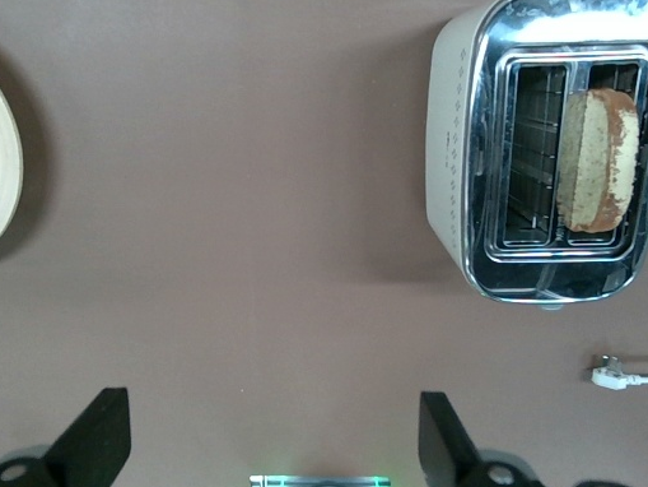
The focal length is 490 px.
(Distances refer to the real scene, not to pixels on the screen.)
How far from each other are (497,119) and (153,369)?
1.708 feet

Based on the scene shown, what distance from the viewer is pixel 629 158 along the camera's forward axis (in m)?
0.33

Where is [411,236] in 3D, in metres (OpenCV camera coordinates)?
(0.104, -0.009, 0.587)

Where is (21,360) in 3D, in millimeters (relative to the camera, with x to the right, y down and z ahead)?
(-402, 155, 645)

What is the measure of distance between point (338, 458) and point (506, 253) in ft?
1.41

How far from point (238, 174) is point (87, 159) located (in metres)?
0.18

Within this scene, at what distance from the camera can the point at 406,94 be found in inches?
21.00

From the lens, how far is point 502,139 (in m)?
0.37

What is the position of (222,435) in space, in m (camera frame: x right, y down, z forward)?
(-0.140, 0.263, 0.683)

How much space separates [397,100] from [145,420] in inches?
20.98

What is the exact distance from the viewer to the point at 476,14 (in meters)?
0.38

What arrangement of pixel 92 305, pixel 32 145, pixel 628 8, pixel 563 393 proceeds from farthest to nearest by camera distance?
pixel 563 393 > pixel 92 305 > pixel 32 145 > pixel 628 8

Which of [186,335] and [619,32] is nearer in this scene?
[619,32]

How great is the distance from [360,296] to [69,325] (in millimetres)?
376

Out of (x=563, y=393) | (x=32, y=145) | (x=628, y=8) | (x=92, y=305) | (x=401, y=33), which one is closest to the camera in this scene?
(x=628, y=8)

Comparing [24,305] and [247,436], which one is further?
[247,436]

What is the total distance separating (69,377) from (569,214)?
24.75 inches

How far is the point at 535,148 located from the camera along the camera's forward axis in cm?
42.0

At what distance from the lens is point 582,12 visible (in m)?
0.34

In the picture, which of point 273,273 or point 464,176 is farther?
point 273,273

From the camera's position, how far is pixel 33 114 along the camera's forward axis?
0.54 metres

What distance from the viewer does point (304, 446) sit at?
689mm

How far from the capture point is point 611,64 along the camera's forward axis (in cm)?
35.5
